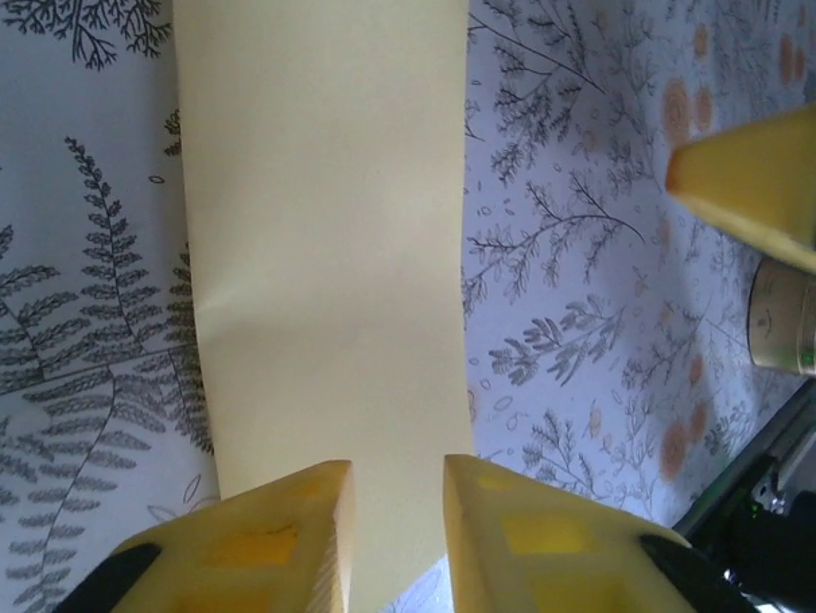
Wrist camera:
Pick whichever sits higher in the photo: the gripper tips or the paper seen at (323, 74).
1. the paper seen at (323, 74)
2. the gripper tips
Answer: 1
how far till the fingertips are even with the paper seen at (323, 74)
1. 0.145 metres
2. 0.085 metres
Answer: 2
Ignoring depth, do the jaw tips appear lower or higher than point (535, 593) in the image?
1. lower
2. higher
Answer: 2
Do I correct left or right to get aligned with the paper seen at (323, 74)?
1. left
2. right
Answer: 1
